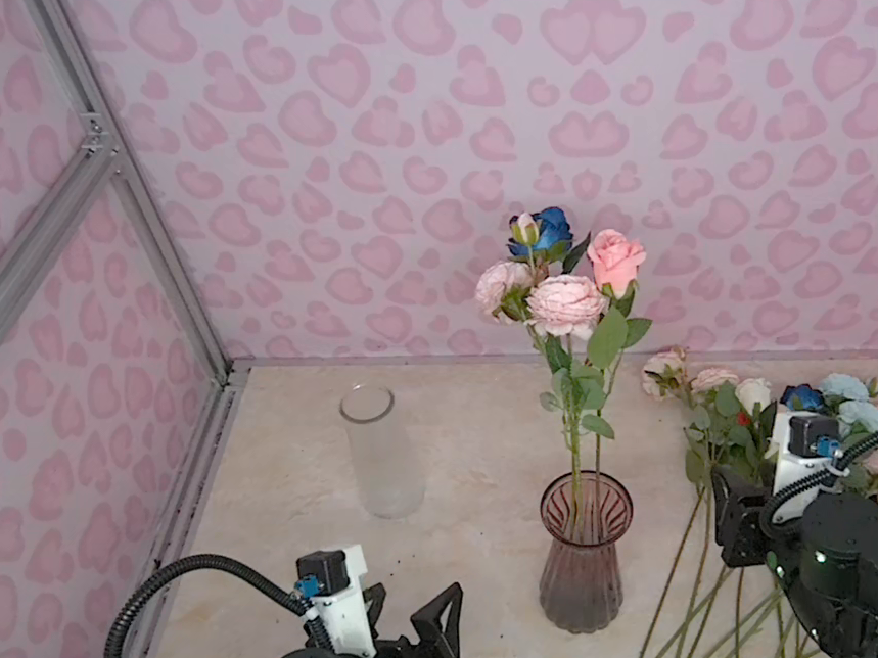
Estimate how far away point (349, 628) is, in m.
0.612
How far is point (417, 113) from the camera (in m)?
0.963
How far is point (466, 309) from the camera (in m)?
1.194
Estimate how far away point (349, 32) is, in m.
0.893
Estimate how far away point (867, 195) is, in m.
1.055
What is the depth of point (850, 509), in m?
0.546
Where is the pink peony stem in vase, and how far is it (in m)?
(555, 306), 0.720 m
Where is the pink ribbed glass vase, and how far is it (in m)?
(586, 512), 0.848 m
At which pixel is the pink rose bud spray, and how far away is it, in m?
(667, 373), 1.167 m
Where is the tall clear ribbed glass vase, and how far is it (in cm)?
(370, 404), 91.8 cm
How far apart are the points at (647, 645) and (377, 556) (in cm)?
36.8
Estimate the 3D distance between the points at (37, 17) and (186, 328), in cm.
45.6
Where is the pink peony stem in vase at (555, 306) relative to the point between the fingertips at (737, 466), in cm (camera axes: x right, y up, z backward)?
-17.6, 15.2, 1.8
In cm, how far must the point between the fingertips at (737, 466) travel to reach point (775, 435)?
10.1
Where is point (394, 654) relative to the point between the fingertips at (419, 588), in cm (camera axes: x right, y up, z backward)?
-0.3, -3.1, 10.5
